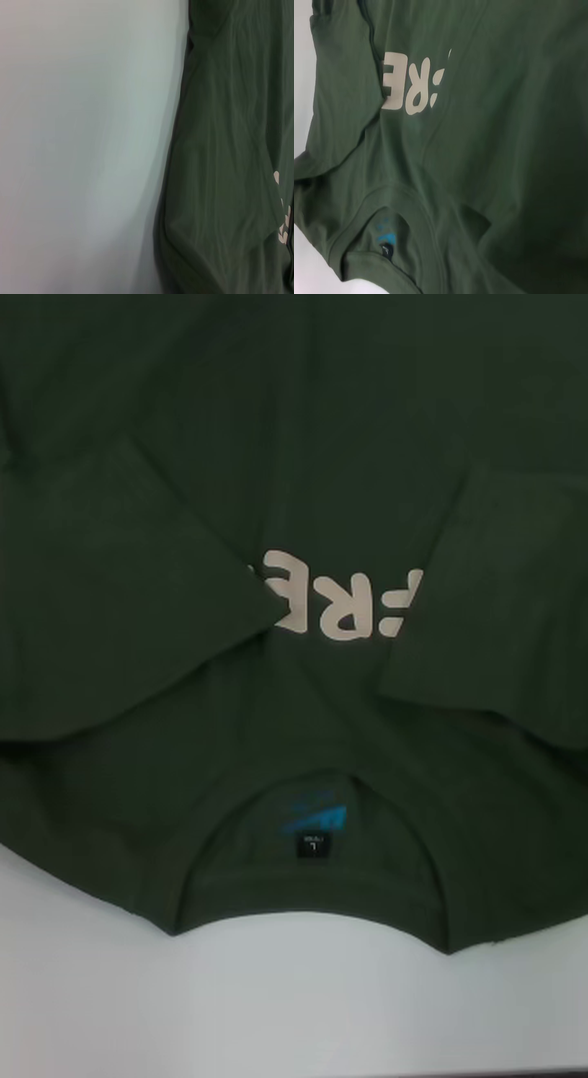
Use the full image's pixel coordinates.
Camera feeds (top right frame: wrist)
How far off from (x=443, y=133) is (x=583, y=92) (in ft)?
0.402

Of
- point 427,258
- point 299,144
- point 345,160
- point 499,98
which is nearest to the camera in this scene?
point 499,98

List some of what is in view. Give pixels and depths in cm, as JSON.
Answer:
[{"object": "shirt", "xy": [518, 153], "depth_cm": 22.9}]

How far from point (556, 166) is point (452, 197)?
0.091 meters

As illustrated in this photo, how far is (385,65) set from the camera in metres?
0.374

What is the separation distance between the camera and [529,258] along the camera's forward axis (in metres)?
0.213

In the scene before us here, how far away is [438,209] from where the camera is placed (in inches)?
11.59

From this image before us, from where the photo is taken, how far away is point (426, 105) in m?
0.327

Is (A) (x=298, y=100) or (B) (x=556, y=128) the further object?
(A) (x=298, y=100)

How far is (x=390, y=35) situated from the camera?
0.367m

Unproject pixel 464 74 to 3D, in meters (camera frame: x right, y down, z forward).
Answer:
(0.018, -0.056, 0.286)

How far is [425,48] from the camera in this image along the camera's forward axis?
1.101ft

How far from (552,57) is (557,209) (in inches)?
3.50

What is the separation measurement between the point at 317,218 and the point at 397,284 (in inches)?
7.61

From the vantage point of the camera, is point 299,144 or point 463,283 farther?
point 299,144

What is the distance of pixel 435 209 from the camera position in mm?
298

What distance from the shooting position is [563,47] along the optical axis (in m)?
0.213

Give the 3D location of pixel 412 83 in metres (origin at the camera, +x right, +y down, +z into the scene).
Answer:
(-0.027, -0.059, 0.349)
